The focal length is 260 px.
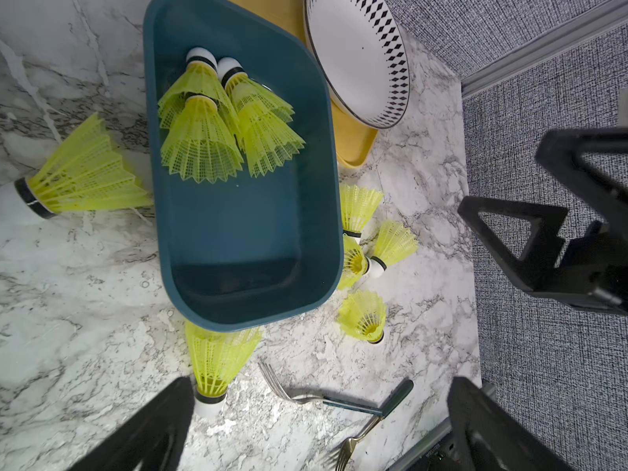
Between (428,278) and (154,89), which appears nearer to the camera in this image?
(154,89)

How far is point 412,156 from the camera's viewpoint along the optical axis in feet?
1.608

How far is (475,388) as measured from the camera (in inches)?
3.33

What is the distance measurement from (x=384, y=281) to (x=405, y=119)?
0.921 ft

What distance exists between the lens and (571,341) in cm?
54.5

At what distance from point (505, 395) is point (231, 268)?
735 millimetres

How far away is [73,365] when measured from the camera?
0.186m

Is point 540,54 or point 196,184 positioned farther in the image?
point 540,54

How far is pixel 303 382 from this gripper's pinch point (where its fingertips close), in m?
0.237

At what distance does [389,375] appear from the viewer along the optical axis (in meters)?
0.403

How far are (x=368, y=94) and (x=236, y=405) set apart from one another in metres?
0.420

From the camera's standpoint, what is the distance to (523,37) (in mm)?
580

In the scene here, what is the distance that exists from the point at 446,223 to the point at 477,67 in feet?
1.322

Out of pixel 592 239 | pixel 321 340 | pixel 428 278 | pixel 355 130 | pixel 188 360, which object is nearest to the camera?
pixel 592 239

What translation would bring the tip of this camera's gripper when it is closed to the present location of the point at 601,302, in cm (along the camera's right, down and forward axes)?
(15.8, -1.8, 4.9)

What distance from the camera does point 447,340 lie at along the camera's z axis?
521mm

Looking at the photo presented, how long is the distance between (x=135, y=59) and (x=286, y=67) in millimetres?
132

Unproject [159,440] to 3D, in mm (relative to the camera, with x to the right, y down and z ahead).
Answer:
(-45, 56, 76)

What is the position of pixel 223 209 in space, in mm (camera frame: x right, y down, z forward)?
(-88, -24, 259)

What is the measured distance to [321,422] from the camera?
1.036ft

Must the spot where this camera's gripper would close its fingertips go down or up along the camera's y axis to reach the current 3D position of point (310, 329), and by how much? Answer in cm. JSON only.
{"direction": "down", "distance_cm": 5.4}

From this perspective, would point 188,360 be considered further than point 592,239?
Yes

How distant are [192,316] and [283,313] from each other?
0.069 meters

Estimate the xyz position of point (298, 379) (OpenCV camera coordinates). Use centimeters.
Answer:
(-1.8, 15.6, 30.0)

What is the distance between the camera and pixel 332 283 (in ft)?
0.851

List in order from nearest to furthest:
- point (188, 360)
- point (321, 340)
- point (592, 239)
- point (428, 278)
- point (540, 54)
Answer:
point (592, 239), point (188, 360), point (321, 340), point (428, 278), point (540, 54)

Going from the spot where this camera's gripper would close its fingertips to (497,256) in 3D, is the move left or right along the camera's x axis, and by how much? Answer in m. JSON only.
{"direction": "right", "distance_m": 0.131}
